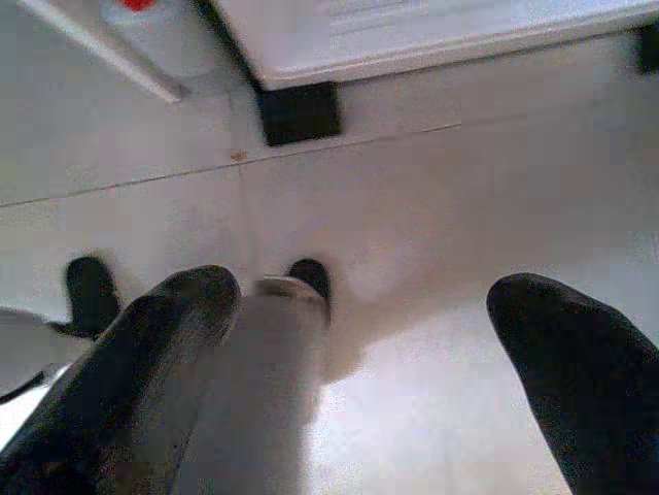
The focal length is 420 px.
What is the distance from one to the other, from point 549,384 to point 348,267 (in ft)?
1.723

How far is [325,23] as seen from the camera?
20.33 inches

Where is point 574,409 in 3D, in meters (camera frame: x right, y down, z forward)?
(0.044, 0.030, 0.073)

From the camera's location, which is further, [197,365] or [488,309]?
[488,309]

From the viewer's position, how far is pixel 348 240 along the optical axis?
604 mm

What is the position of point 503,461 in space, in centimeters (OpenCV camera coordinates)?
(25.3, 32.2, 59.9)

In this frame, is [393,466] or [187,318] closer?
[187,318]

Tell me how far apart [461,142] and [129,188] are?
19.14 inches

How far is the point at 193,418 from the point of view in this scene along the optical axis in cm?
8.2

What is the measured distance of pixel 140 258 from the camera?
613mm

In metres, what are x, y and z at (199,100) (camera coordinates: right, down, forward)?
(-0.184, -0.197, 0.591)

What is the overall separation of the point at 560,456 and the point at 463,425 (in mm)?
590

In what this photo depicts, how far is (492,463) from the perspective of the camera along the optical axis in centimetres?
60.0

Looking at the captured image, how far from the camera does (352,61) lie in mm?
524

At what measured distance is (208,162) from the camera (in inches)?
23.71

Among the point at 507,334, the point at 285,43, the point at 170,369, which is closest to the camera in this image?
the point at 170,369

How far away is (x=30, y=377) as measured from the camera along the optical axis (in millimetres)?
389

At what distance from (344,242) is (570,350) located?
531mm

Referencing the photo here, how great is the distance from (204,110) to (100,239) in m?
0.243

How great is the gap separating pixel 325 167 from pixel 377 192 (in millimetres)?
82

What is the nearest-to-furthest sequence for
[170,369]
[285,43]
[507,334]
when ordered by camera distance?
[170,369], [507,334], [285,43]

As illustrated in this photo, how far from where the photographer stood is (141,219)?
611mm

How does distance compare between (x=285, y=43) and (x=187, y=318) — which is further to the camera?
(x=285, y=43)
